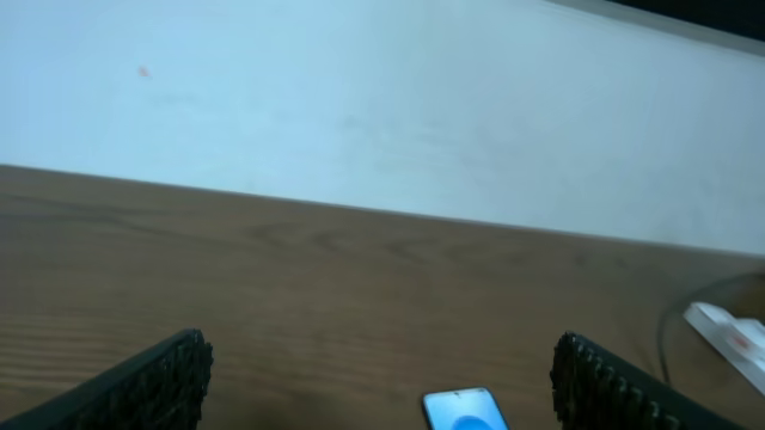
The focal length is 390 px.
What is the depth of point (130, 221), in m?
0.504
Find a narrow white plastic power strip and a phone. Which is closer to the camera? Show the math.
Narrow white plastic power strip: at (734, 335), depth ≈ 50.6 cm
Phone: at (460, 410), depth ≈ 36.6 cm
Compare the depths: 36.6 < 50.6
Closer to the camera: phone
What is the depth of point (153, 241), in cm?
48.1
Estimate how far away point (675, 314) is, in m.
0.595
